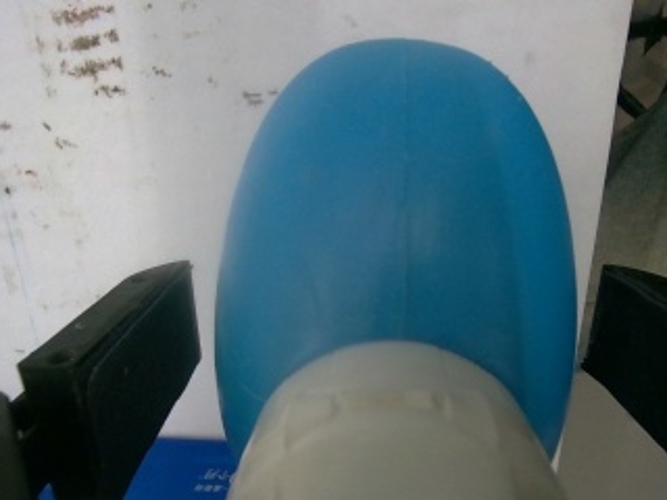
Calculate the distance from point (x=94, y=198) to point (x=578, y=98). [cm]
~23.6 cm
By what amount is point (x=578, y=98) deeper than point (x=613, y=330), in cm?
~11.0 cm
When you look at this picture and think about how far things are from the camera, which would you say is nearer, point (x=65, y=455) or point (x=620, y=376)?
point (x=65, y=455)
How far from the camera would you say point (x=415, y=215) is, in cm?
~7.2 cm
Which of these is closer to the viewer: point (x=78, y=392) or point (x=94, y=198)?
point (x=78, y=392)
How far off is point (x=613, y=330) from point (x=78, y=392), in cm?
~9.3 cm
